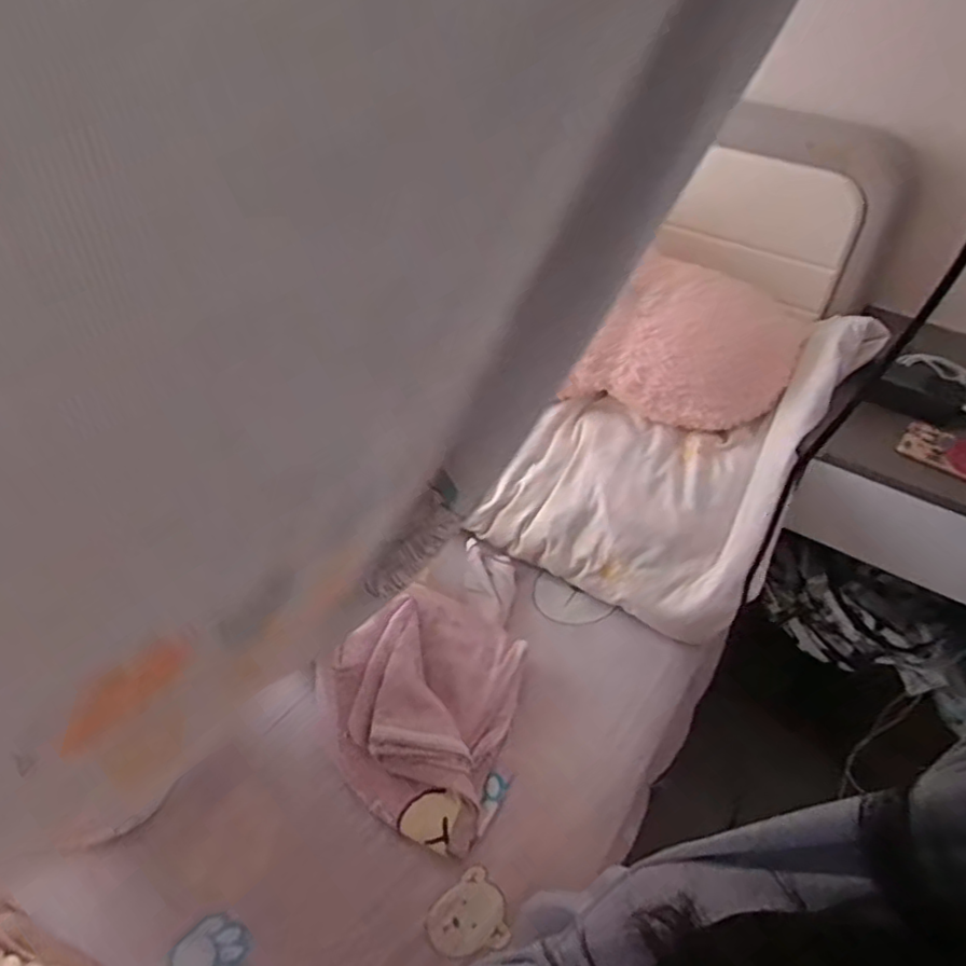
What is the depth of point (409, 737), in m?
0.929
